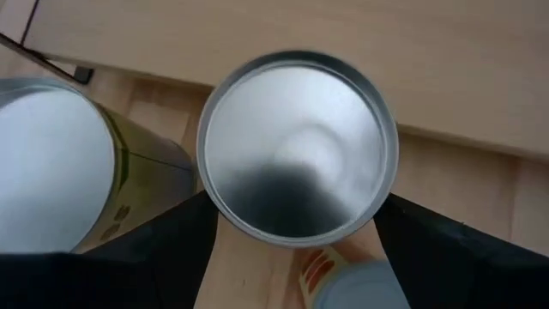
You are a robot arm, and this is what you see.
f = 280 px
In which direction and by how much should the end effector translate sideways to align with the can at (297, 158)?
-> 0.003 m to the left.
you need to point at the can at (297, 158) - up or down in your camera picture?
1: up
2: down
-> 1
